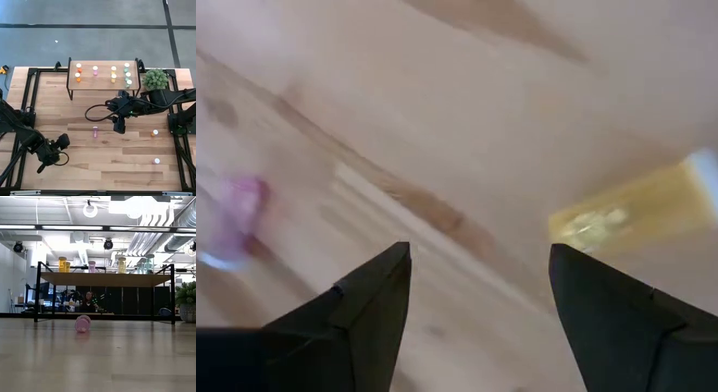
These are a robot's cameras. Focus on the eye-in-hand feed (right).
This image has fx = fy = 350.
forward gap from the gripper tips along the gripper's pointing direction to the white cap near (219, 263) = 14.0 centimeters
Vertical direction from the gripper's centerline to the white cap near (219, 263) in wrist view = down
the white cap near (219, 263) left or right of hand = left
